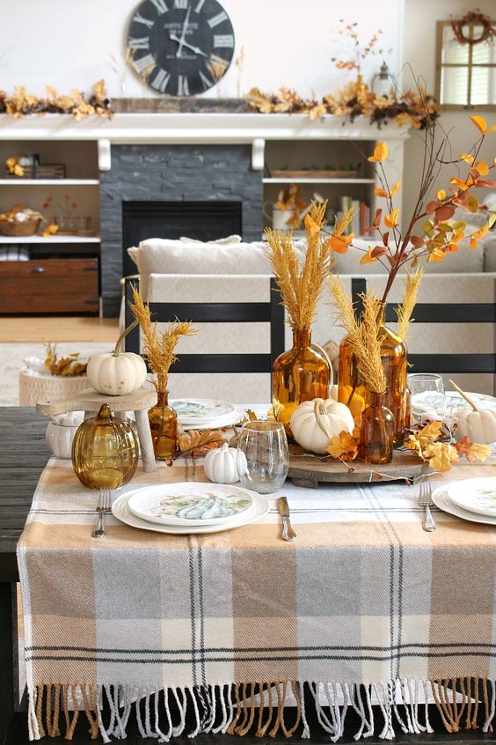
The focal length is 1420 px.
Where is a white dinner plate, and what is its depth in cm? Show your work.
Location: (182, 529)
Edges: (115, 517), (268, 510)
Size in the image = sqrt((268 - 115)^2 + (517 - 510)^2) = 153 px
Physical size: about 26.1 cm
Distance = focal length * physical size / size in the image = 1420 * 26.1 / 153 = 242.2 cm
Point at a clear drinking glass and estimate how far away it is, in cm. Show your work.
Location: (263, 456)
Edges: (263, 421), (263, 493)
Size in the image = 493 - 421 = 72 px
Physical size: about 12.9 cm
Distance = focal length * physical size / size in the image = 1420 * 12.9 / 72 = 254.4 cm
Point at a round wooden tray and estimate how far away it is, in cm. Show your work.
Location: (351, 469)
Edges: (289, 469), (432, 469)
Size in the image = 432 - 289 = 143 px
Physical size: about 26.2 cm
Distance = focal length * physical size / size in the image = 1420 * 26.2 / 143 = 260.2 cm
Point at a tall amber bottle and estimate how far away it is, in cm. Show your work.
Location: (392, 374)
Edges: (383, 304), (394, 441)
Size in the image = sqrt((394 - 383)^2 + (441 - 304)^2) = 137 px
Physical size: about 26.8 cm
Distance = focal length * physical size / size in the image = 1420 * 26.8 / 137 = 277.8 cm
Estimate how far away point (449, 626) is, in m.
2.311
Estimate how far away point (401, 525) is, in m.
2.393
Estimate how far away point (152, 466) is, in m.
2.707
